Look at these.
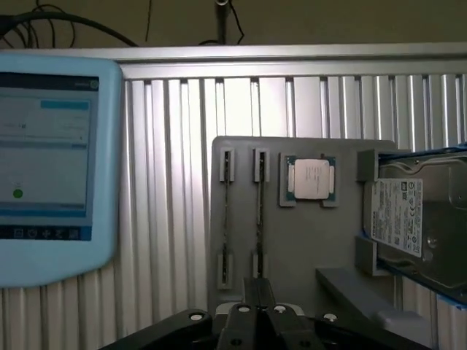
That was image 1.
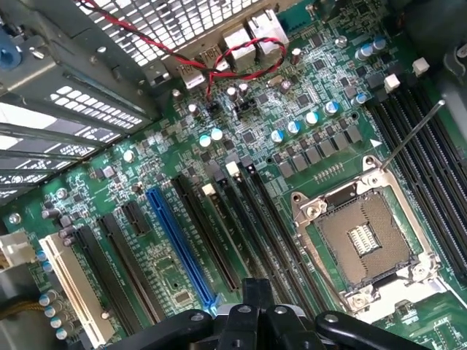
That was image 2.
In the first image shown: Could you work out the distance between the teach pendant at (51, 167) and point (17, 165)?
Roughly 3.4 cm in a straight line.

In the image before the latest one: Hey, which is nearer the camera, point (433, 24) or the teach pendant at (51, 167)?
It's the teach pendant at (51, 167).

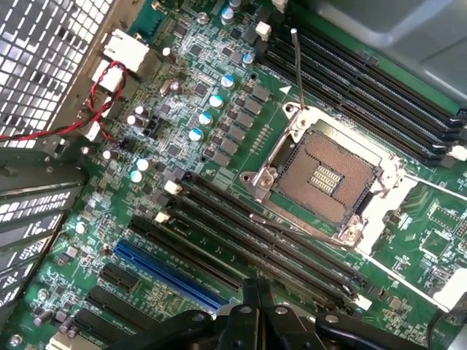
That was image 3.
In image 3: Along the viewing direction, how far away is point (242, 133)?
Roughly 19.4 cm.

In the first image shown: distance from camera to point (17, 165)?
It's about 28.2 cm away.

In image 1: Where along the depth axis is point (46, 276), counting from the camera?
27.4 cm.

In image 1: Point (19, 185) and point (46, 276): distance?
The distance is about 9.3 cm.

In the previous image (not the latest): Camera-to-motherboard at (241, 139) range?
About 20.5 cm.

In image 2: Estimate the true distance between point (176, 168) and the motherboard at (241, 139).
Best guess: 5.1 cm.

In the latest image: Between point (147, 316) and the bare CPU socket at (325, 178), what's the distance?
I get 16.3 cm.

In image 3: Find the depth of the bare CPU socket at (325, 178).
Roughly 20.1 cm.

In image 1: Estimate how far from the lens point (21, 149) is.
Close to 28.3 cm.

